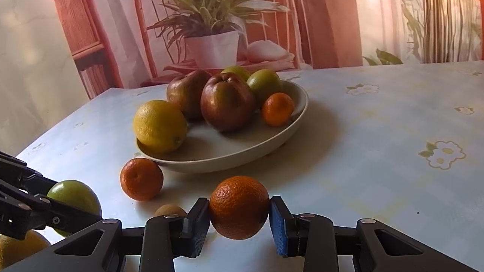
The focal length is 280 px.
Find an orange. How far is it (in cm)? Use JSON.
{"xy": [239, 207], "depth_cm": 12.9}
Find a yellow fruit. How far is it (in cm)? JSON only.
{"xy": [14, 248], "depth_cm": 13.3}
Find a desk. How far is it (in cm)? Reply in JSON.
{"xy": [383, 146], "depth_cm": 22.7}
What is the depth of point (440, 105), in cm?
25.8
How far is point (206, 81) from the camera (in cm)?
33.1
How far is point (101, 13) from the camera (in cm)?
65.0
